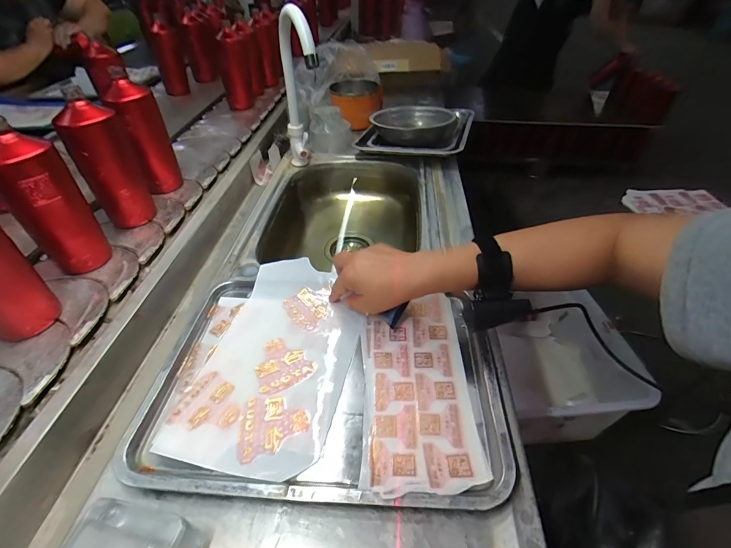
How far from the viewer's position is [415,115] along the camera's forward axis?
0.948 m

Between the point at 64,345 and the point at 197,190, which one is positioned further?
the point at 197,190

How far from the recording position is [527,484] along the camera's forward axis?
0.334 m

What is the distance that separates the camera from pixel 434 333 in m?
0.470

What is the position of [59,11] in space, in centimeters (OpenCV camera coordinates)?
(-124.6, -106.6, 146.5)

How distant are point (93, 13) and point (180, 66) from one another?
76.0 centimetres

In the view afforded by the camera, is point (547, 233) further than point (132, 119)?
No

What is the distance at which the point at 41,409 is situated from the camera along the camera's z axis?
400 mm

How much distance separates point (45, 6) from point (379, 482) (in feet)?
6.890

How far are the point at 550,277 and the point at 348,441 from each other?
27.8cm

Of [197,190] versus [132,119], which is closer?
[132,119]

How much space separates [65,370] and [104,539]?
0.746 ft

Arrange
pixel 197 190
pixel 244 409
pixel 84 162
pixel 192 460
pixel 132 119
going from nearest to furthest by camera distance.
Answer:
pixel 192 460
pixel 244 409
pixel 84 162
pixel 132 119
pixel 197 190

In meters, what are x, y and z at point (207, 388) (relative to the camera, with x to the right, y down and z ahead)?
(-0.185, 0.135, 0.423)

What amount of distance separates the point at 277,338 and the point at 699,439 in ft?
4.411

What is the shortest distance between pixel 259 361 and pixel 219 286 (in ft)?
0.487

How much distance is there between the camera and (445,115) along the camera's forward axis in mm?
929

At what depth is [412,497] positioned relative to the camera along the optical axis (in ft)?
1.039

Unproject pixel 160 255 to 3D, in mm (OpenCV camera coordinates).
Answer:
(-333, -29, 585)

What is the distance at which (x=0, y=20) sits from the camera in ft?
4.032

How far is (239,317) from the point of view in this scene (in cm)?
50.2

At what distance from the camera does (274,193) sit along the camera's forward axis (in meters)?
0.766

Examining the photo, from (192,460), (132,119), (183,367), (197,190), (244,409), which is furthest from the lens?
(197,190)
